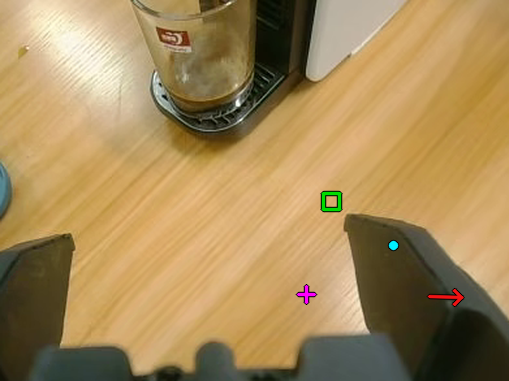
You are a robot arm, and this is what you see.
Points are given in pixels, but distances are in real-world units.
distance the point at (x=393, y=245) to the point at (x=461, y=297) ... 2.3 cm
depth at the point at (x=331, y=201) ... 28.0 cm
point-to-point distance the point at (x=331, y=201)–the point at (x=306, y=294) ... 6.9 cm
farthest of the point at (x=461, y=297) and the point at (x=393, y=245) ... The point at (x=393, y=245)
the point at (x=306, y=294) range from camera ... 24.9 cm
